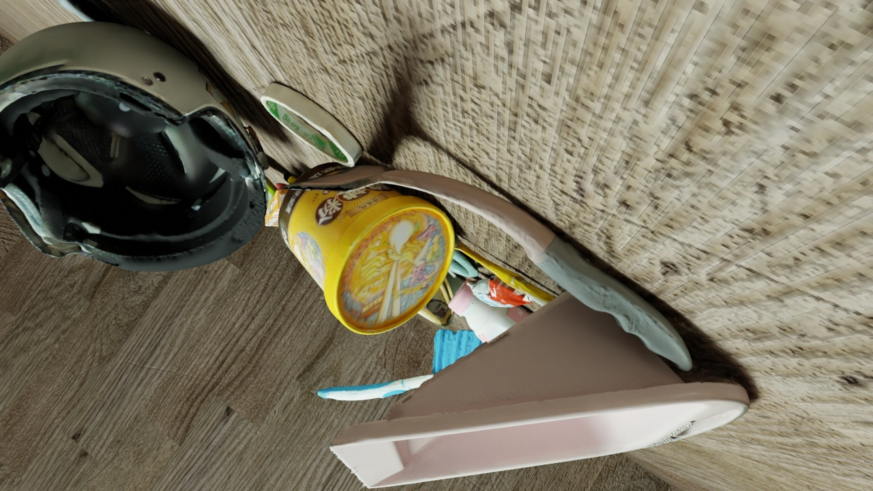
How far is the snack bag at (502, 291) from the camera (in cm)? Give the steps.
Endpoints: (467, 281), (531, 302)
Physical size ≈ 6.6 cm
Size in pixels = sqrt((531 - 467)^2 + (302 - 281)^2) = 67 px
Focal length ≈ 630 px
Distance = focal length * physical size / size in pixels = 630 * 6.6 / 67 = 62.1 cm
